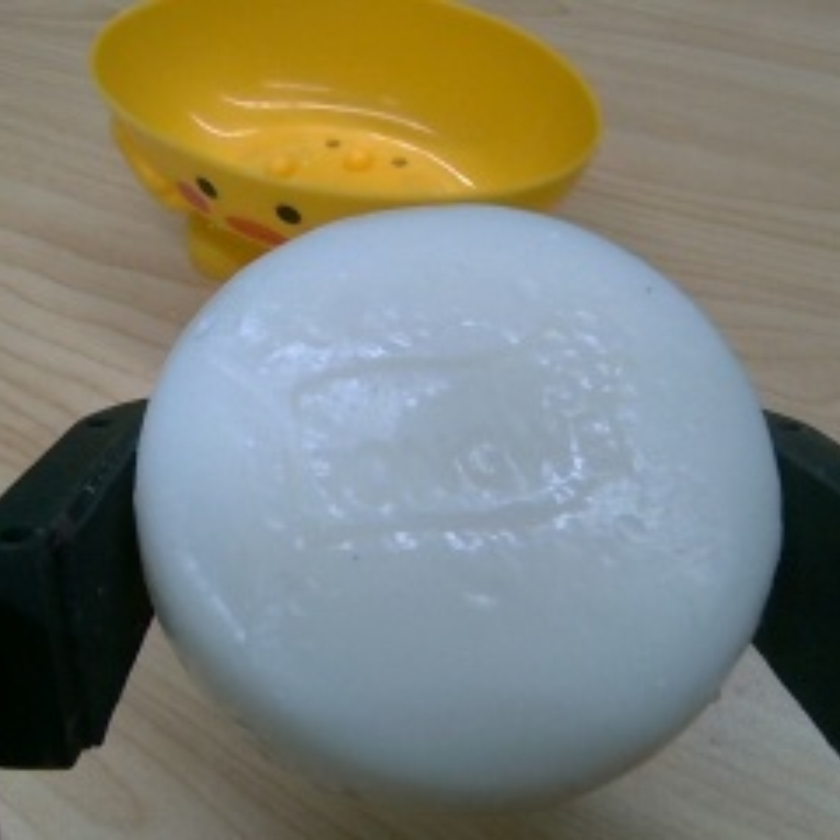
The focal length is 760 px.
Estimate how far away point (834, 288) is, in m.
0.202
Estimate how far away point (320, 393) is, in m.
0.076
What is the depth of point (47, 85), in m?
0.278
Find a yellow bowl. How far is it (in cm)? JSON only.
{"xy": [348, 113], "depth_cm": 21.3}
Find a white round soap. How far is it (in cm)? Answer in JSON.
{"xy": [463, 488], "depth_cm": 7.2}
